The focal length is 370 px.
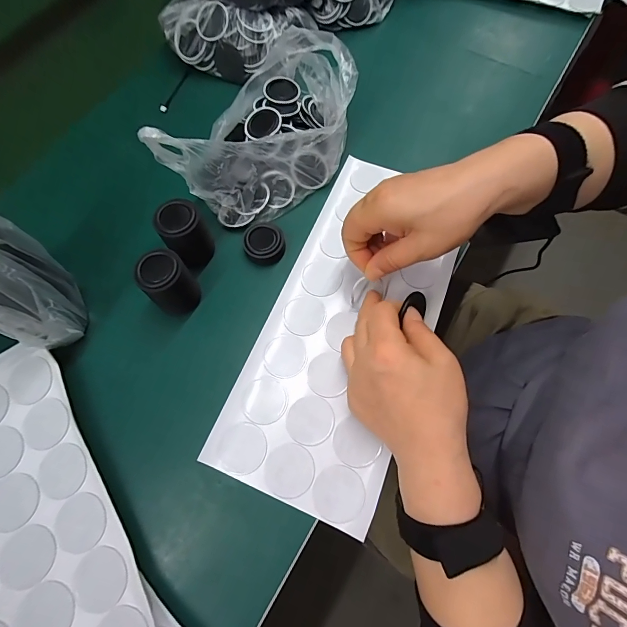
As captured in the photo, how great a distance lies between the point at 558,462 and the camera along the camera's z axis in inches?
9.07

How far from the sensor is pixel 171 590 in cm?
26.0

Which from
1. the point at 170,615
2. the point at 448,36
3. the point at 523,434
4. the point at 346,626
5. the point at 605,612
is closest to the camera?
the point at 605,612

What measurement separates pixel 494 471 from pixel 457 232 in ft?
0.678

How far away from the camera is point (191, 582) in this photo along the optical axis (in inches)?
10.38

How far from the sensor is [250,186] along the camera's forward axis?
35.6 cm

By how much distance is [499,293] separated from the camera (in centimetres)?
48.7

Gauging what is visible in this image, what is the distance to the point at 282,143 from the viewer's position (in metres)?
0.334

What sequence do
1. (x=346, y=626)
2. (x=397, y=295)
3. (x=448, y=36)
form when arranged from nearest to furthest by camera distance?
(x=397, y=295) < (x=448, y=36) < (x=346, y=626)

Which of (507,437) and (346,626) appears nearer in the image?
(507,437)

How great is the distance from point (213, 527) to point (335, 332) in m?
0.180

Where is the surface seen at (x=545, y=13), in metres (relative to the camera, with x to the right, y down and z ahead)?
(0.294, -0.380, 0.464)

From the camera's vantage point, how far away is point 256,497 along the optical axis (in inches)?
11.11

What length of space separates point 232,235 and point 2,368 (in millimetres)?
231

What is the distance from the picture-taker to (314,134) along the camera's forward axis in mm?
342

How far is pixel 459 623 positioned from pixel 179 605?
7.30 inches

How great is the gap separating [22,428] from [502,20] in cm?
69.0

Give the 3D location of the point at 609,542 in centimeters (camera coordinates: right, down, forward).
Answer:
(14.9, 11.5, 18.4)

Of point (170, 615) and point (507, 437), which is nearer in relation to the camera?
point (170, 615)

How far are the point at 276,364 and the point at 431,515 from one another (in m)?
0.160

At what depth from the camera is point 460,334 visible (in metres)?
0.501

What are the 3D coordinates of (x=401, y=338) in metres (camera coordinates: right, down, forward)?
(0.060, 0.017, 0.250)

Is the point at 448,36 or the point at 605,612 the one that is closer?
the point at 605,612
